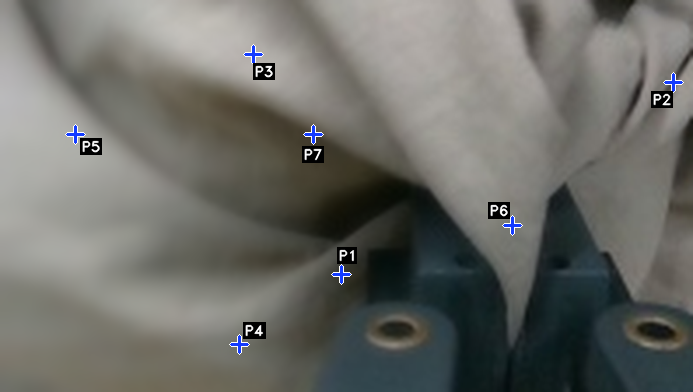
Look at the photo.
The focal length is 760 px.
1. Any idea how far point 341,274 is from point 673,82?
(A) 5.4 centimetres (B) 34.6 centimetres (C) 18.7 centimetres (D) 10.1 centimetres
A
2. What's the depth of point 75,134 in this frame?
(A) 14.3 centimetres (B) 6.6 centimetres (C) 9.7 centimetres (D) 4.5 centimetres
C
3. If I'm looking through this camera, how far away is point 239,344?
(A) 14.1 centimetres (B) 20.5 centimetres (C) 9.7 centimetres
C
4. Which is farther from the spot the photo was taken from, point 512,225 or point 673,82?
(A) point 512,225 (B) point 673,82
B
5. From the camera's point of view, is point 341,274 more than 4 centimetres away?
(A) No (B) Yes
B
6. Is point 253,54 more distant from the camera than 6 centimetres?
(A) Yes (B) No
A
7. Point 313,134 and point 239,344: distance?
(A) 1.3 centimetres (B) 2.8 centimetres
B
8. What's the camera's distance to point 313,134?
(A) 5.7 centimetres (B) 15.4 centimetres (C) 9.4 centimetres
C
